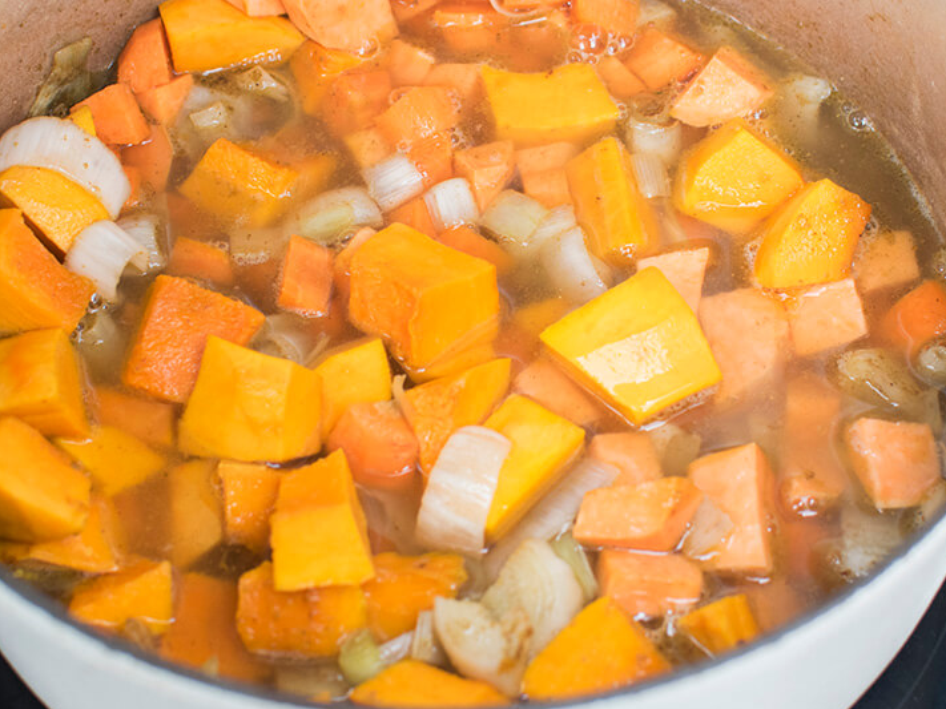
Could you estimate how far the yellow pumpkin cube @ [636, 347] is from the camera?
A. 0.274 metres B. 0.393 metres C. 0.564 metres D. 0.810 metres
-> B.
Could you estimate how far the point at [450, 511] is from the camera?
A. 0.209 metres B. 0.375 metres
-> B.
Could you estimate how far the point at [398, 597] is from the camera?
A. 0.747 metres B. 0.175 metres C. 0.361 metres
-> C.
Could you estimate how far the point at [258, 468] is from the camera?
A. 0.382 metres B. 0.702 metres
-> A.
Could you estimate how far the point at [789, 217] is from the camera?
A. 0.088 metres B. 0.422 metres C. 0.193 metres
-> B.
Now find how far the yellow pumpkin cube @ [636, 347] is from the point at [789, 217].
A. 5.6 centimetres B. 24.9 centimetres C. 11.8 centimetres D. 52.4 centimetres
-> A.
